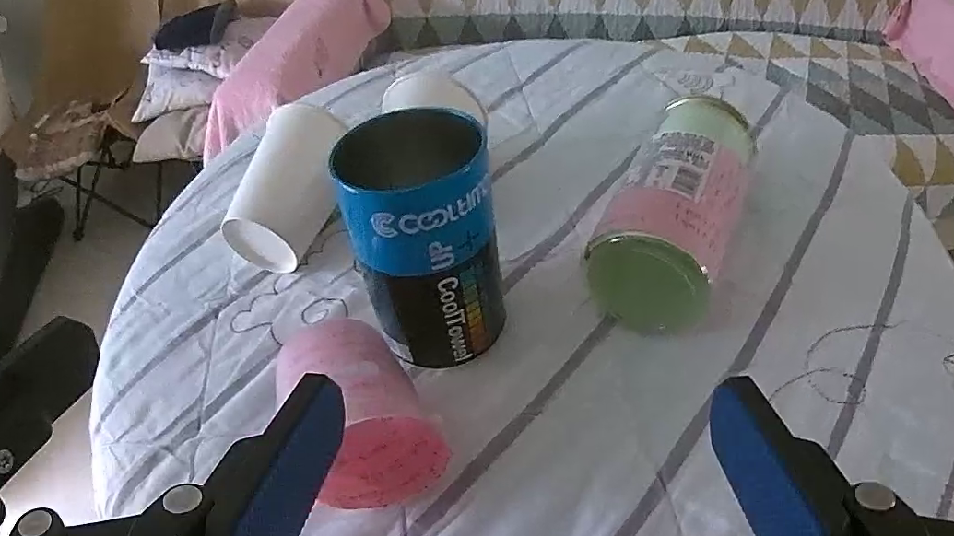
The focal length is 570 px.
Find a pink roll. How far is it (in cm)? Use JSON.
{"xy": [394, 456], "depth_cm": 20.1}
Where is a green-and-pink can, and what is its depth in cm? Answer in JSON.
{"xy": [654, 251], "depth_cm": 24.4}
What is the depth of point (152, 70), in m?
1.23
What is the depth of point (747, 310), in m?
0.28
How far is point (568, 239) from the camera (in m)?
0.33
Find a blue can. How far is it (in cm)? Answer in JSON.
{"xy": [450, 297], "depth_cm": 23.9}
